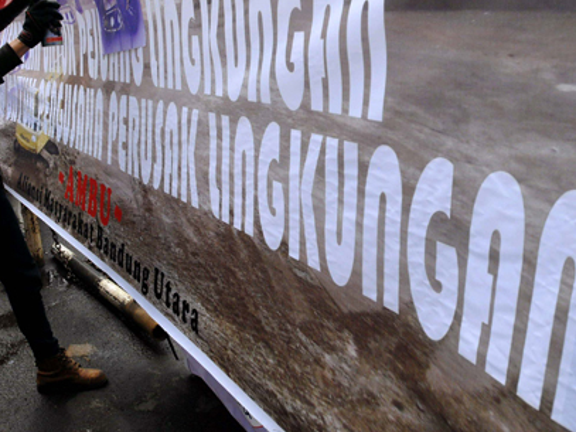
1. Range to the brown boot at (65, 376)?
308.6cm.
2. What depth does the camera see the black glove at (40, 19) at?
Its depth is about 253.8cm.
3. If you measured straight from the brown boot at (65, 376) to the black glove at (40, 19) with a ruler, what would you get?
Looks like 145.6cm.
